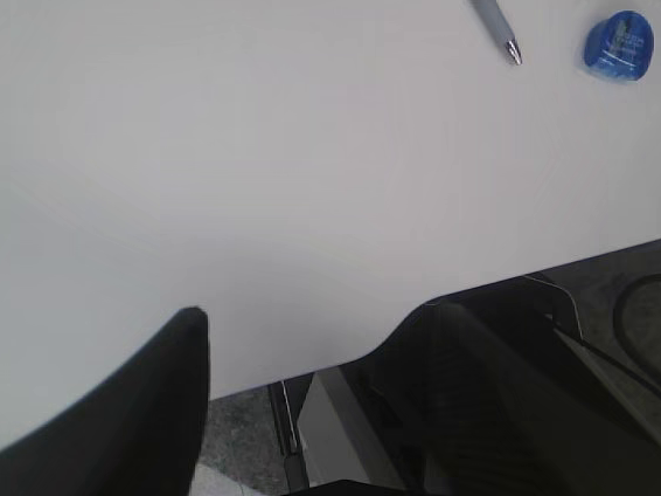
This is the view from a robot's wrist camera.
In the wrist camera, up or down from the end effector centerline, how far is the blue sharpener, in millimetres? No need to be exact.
31 up
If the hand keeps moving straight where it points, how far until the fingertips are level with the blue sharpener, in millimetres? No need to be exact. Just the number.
270
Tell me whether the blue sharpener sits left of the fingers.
No
